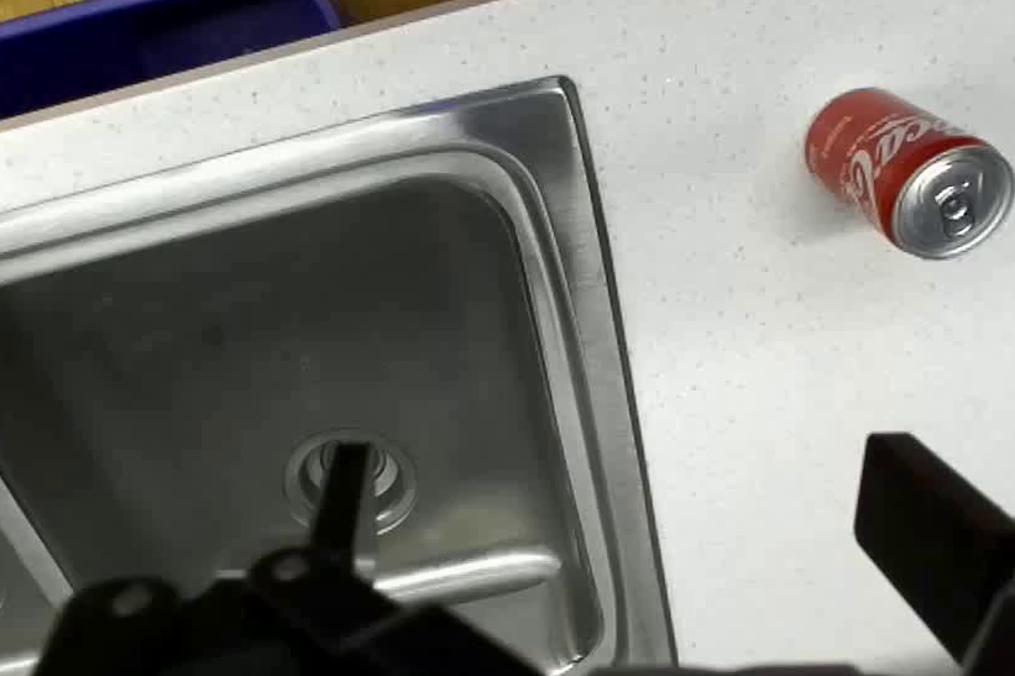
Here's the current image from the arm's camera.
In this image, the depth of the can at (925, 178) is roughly 41 centimeters.
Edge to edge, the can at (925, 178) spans 6 centimeters.
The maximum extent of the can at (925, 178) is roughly 11 centimeters.
